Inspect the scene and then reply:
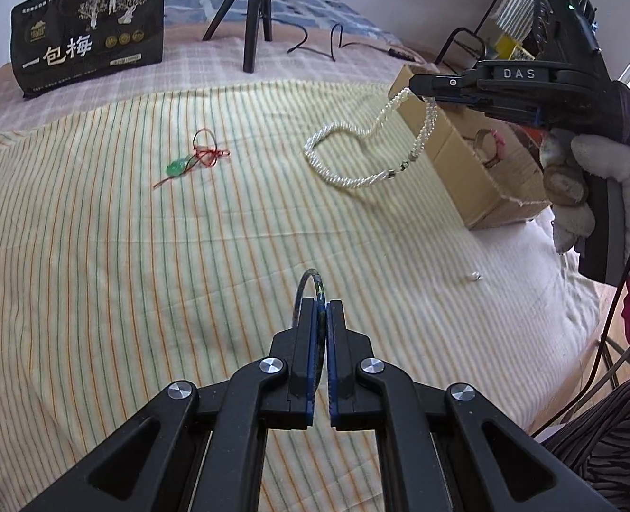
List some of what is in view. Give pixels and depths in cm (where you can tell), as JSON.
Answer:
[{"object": "dark thin bangle", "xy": [310, 283]}, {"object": "black snack bag", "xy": [85, 29]}, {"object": "black tripod", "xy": [251, 14], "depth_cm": 29.4}, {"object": "necklace", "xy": [356, 154]}, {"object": "cardboard box", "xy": [484, 190], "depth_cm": 26.7}, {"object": "small white bead", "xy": [475, 276], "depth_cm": 26.4}]

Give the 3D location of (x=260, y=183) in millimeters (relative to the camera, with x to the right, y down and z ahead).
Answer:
(-48, -63, 246)

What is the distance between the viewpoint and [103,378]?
14.0 centimetres

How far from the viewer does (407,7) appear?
1356 millimetres

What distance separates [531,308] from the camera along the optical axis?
0.274 m

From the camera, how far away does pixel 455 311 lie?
9.57 inches

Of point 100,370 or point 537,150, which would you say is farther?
point 537,150

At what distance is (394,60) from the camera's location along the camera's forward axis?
510 mm

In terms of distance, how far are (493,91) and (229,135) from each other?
23.7 centimetres

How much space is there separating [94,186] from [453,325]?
337 mm

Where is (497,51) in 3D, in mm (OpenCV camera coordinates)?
(1374, -1498, 1454)

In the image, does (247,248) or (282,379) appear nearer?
(282,379)

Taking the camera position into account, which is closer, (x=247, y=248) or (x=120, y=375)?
(x=120, y=375)

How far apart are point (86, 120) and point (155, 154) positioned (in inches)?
4.47

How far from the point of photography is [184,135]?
9.71 inches

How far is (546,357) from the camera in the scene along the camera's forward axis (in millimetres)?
248

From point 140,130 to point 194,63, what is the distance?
0.538 feet

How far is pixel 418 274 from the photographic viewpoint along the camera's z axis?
251 mm
